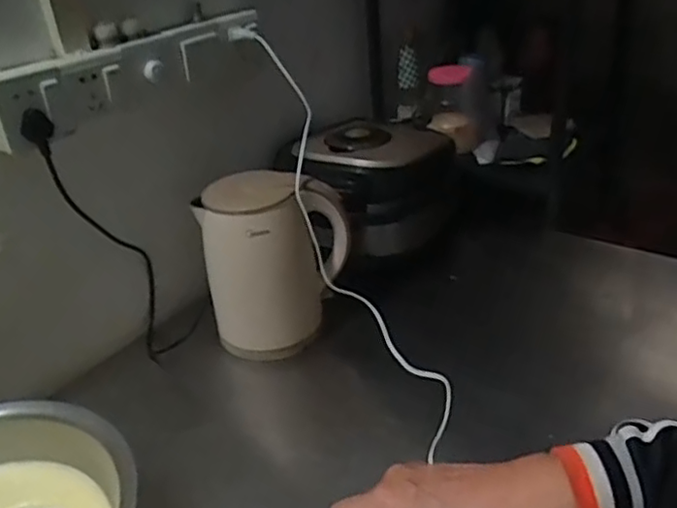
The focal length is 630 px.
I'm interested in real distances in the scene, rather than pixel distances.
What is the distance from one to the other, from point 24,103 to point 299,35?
62.7 cm

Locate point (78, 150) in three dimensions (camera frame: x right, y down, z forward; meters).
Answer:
(-0.356, -0.141, 0.863)

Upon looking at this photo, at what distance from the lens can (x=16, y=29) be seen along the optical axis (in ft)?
2.359

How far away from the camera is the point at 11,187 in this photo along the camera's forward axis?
0.738m

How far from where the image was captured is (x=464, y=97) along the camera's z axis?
1242mm

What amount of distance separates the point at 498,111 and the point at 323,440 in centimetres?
85.4

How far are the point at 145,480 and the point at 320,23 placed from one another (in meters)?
0.847

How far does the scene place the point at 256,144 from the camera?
95.8 cm

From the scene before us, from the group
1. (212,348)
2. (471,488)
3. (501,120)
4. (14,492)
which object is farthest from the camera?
(501,120)

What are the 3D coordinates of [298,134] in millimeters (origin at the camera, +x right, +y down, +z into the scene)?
(-59, -177, 929)

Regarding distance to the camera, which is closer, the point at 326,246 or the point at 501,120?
the point at 326,246

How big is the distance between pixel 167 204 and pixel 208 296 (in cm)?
15.2

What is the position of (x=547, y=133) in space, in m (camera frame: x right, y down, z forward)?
(0.437, -0.253, 1.320)

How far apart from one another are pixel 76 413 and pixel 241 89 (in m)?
0.489

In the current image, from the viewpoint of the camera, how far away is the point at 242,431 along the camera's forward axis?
2.656 ft

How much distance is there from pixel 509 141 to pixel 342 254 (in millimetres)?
557

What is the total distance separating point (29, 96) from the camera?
0.706 meters

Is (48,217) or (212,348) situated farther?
(212,348)

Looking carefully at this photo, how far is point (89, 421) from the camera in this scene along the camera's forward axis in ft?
2.278

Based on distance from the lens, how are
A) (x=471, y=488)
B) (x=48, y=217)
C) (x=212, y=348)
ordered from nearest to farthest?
1. (x=471, y=488)
2. (x=48, y=217)
3. (x=212, y=348)

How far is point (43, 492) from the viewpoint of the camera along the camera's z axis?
69.4cm

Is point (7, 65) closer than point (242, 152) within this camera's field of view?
Yes

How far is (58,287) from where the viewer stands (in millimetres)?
803
